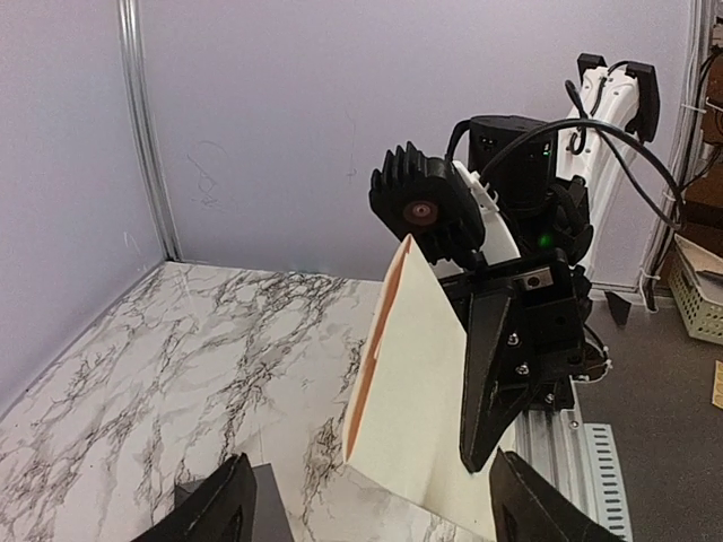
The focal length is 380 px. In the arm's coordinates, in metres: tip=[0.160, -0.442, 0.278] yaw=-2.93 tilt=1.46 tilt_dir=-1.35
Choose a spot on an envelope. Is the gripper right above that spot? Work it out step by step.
Envelope: at (400, 439)
Where the gripper would land: (372, 477)
Offset right in the picture ~ 0.008 m
Offset up in the picture ~ 0.015 m
Picture right, in the arm's axes = (cos(yaw), sin(yaw)) = (cos(-2.93), sin(-2.93)) = (-0.978, -0.210)
Picture up, in the arm's axes = (-sin(yaw), cos(yaw)) = (0.210, -0.978)
Move = offset right * picture right + offset up * picture up = 0.008 * (-0.978, -0.210) + 0.015 * (0.210, -0.978) = (-0.005, -0.016) m
Target = tip + move = (0.160, -0.442) + (-0.005, -0.016) = (0.155, -0.458) m
Distance to move = sqrt((-0.005)**2 + (-0.016)**2) = 0.017 m
Lined up (within 0.02 m)? 0.017 < 0.02, so yes
